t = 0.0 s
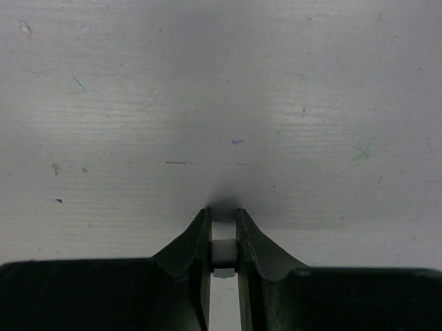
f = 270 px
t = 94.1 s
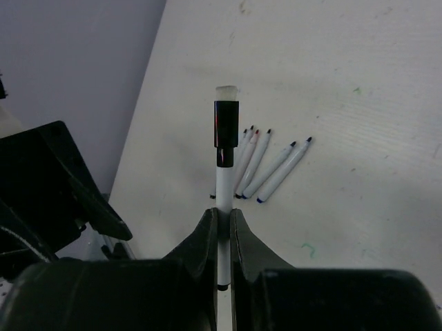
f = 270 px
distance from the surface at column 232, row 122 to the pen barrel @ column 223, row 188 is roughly 3.3 centimeters
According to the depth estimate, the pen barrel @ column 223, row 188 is 13.9 centimeters from the camera.
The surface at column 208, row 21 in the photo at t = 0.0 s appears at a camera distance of 10.7 centimeters.
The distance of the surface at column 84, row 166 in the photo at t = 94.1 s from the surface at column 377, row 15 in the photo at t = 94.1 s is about 27.8 centimeters.
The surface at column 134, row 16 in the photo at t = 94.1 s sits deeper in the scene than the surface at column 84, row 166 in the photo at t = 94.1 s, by 38.4 centimeters.
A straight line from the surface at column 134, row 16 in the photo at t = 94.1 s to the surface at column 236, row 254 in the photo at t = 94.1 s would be 67.4 centimeters long.
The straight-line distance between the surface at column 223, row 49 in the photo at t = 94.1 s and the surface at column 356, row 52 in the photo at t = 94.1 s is 21.0 centimeters.
